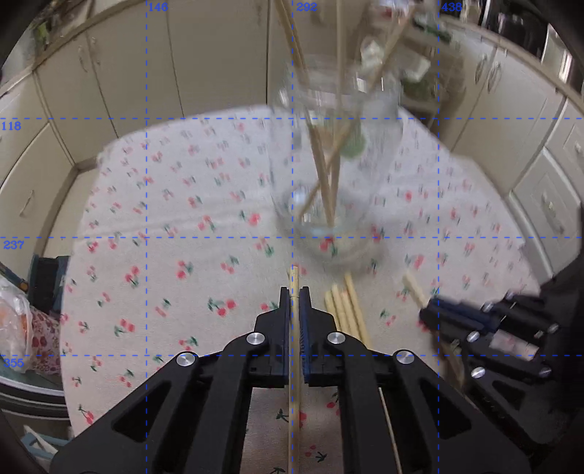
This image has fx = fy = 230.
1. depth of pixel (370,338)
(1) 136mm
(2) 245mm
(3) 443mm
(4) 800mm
1
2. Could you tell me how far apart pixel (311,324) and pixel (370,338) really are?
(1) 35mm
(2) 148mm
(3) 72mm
3
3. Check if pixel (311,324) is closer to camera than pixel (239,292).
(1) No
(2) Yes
2
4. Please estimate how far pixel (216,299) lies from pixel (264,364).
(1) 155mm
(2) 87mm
2
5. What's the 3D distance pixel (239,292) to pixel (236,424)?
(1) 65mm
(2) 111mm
2
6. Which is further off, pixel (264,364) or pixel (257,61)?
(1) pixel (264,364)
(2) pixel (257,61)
2
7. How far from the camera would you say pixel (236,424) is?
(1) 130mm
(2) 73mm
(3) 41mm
3
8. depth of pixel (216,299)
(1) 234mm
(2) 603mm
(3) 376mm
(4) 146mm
4
